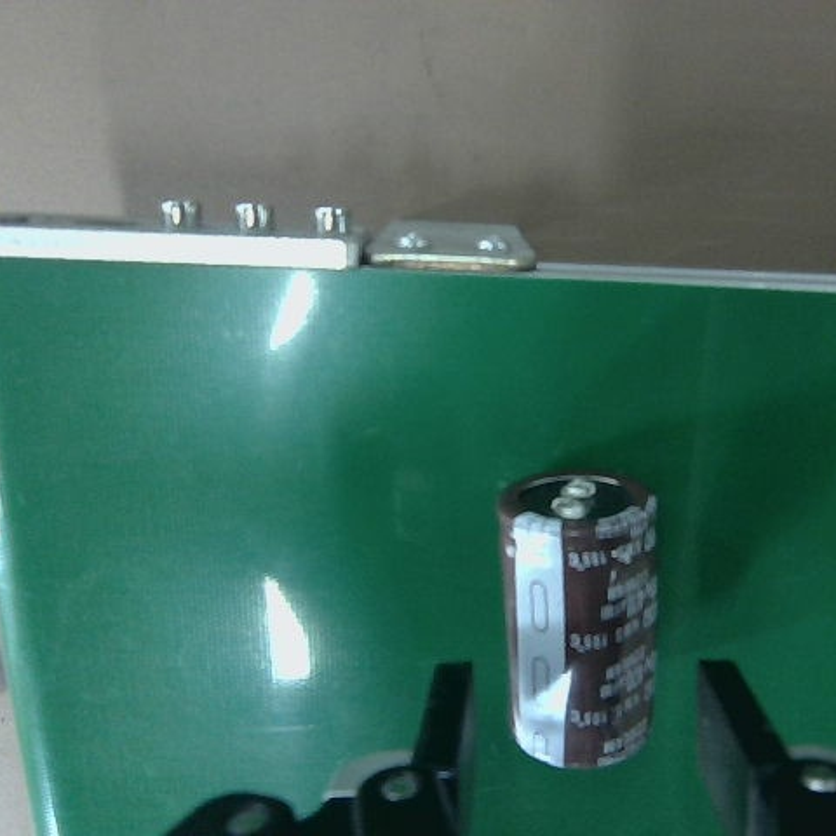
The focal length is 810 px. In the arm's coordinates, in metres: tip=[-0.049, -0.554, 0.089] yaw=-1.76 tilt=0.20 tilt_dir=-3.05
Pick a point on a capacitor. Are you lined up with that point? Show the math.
Capacitor: pixel (575, 530)
Going straight down, the gripper lands at: (582, 710)
Offset right in the picture ≈ -0.002 m
Offset up in the picture ≈ 0.043 m
Picture right, in the arm's axes = (cos(yaw), sin(yaw)) = (cos(-1.76), sin(-1.76)) = (-0.188, -0.982)
Picture up, in the arm's axes = (-sin(yaw), cos(yaw)) = (0.982, -0.188)
Move = offset right × picture right + offset up × picture up = -0.002 × (-0.188, -0.982) + 0.043 × (0.982, -0.188) = (0.043, -0.006) m
Target = tip + move = (-0.049, -0.554) + (0.043, -0.006) = (-0.006, -0.560) m
Distance to move = √(0.043² + (-0.006)²) = 0.043 m
Lined up (within 0.02 m)? 0.043 ≥ 0.02, so no
